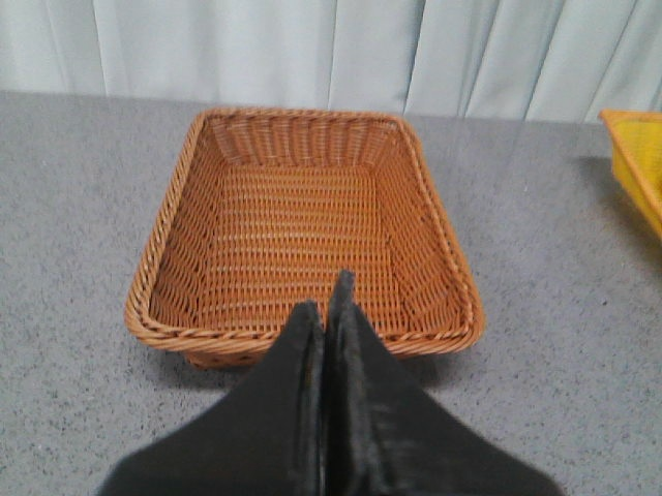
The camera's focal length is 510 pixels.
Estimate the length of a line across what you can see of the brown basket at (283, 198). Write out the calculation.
Physical size ≈ 24.5 cm
Opposite edges: (148, 241), (449, 224)
Apparent size = √((449 − 148)² + (241 − 224)²) = 301 px
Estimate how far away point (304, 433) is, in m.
0.07
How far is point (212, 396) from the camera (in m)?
0.36
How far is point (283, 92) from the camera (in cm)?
74.0
